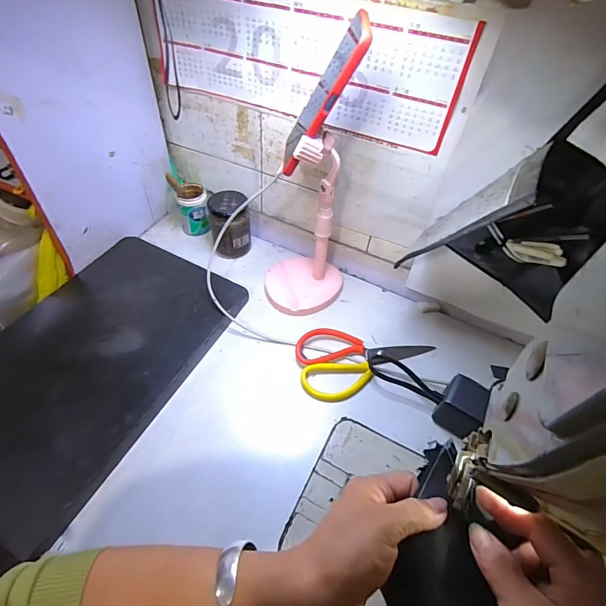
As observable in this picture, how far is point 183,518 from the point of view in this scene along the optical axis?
40.8 centimetres

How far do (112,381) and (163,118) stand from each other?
0.450 m

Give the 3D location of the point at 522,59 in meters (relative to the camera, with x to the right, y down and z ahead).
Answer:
(0.210, -0.234, 0.369)

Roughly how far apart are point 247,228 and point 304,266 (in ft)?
0.385

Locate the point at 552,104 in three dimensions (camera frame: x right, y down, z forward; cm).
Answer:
(24.8, -19.7, 38.4)

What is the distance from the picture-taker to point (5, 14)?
388 millimetres

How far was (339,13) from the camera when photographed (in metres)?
0.421

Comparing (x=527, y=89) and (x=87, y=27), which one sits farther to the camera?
(x=87, y=27)

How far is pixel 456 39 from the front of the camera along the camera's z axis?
38.8 centimetres

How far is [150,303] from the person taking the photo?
56.4 cm

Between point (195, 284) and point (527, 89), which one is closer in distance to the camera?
point (527, 89)

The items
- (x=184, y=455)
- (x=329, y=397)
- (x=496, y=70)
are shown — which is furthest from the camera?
(x=329, y=397)

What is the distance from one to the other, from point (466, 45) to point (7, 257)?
2.077ft

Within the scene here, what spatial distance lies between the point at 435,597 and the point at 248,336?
1.276ft

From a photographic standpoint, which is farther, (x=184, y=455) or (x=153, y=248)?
(x=153, y=248)

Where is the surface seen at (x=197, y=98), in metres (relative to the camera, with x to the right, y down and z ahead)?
(-0.165, -0.321, 0.582)

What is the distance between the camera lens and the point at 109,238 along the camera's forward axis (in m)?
0.634

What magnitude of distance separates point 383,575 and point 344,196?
48.3cm

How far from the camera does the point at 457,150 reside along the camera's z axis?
1.482 ft

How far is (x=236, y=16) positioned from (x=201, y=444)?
54.2cm

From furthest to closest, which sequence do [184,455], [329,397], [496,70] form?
[329,397] → [184,455] → [496,70]

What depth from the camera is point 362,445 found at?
1.539 ft

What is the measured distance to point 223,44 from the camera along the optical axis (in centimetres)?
50.5
